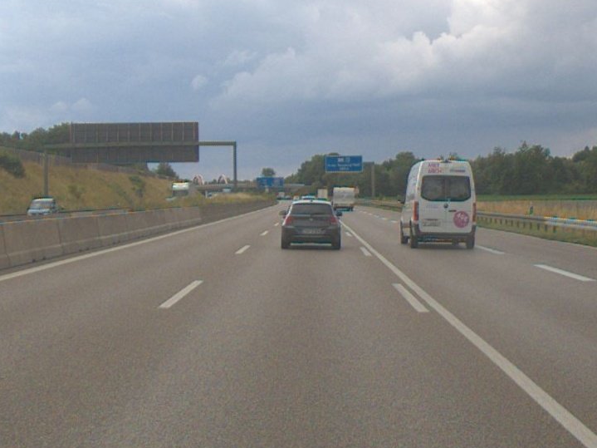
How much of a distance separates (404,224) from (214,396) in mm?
34219

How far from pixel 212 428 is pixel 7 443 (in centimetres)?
138

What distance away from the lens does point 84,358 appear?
13160 mm

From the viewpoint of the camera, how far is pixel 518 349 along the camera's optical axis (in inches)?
568

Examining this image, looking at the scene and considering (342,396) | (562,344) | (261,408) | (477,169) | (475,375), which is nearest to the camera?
(261,408)

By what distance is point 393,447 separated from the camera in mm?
8533

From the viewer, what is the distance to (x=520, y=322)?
17836mm

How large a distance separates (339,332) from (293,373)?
12.3 ft

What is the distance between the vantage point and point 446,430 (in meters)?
9.28

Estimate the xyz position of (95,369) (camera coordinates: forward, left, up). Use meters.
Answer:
(12.29, 1.85, -1.26)

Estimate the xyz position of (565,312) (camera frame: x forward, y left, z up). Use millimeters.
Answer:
(19333, -3873, -1233)

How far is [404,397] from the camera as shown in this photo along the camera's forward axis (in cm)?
1081

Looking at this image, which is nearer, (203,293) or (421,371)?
(421,371)

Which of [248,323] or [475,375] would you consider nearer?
[475,375]

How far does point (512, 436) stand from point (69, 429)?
3.01 meters

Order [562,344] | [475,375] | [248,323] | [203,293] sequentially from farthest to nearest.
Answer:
1. [203,293]
2. [248,323]
3. [562,344]
4. [475,375]

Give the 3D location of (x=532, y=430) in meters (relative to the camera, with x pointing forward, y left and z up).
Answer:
(9.18, -1.61, -1.35)

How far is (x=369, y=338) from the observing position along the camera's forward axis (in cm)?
1537

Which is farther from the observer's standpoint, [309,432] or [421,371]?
[421,371]

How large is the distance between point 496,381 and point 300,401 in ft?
6.92

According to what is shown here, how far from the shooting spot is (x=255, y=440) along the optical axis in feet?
29.2

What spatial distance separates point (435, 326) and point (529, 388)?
18.3 ft

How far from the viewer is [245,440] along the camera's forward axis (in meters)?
8.81
